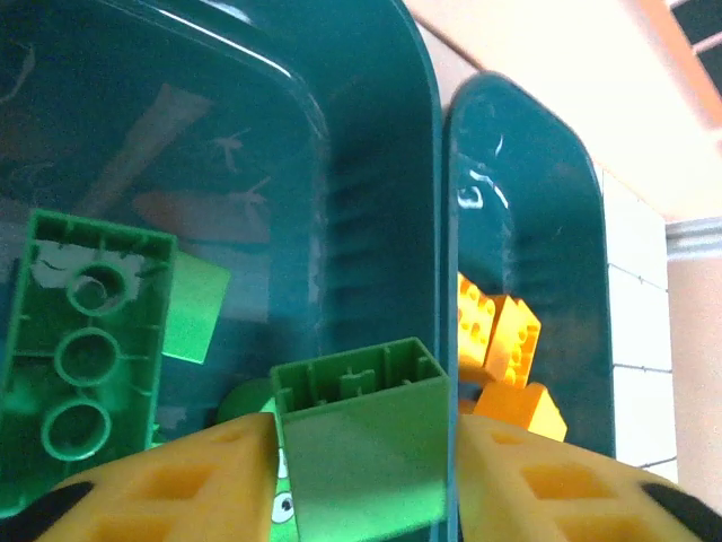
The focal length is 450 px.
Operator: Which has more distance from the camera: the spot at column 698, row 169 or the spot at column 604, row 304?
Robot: The spot at column 698, row 169.
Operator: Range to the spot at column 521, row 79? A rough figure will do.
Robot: 326 mm.
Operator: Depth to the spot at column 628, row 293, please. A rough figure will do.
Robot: 477 mm.
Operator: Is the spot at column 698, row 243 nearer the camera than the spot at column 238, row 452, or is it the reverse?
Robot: The spot at column 238, row 452.
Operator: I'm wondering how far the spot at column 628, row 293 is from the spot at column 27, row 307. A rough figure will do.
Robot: 526 mm.
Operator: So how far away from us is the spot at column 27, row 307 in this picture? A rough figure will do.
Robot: 97 mm.
